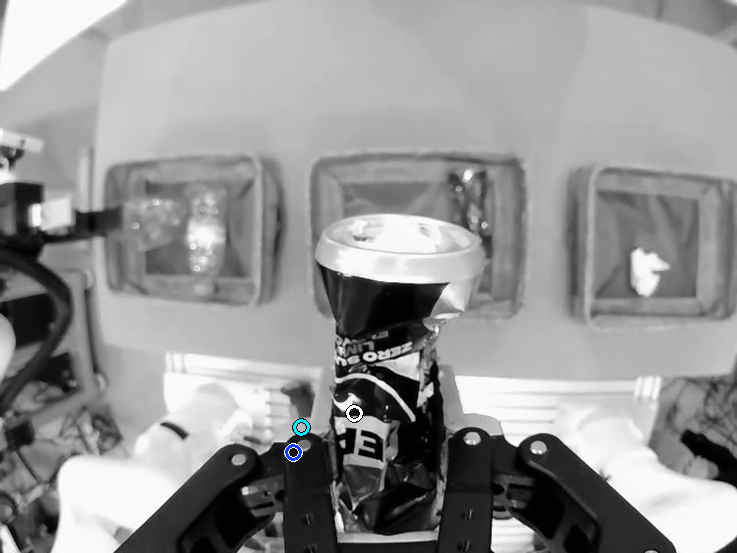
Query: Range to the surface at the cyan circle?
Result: 11.8 cm
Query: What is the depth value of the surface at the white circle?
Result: 11.9 cm
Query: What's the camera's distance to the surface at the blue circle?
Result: 10.3 cm
